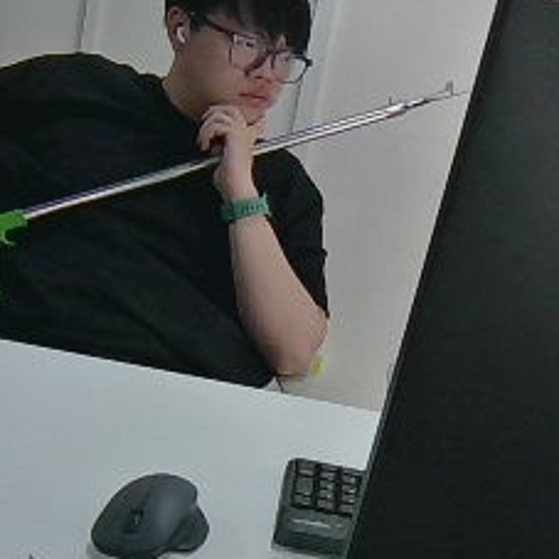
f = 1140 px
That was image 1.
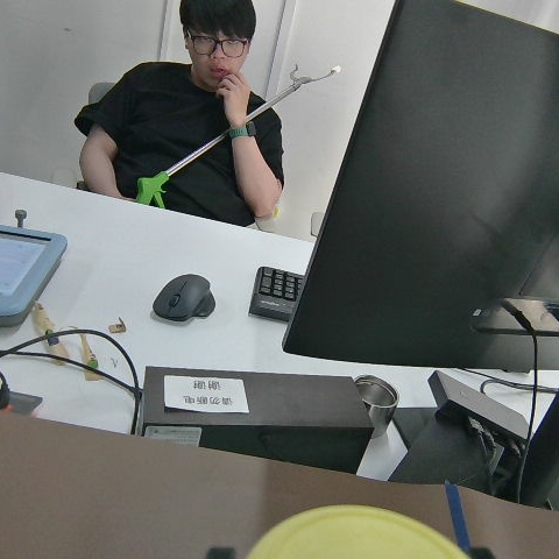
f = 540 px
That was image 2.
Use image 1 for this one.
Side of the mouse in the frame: left.
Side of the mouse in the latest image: left.
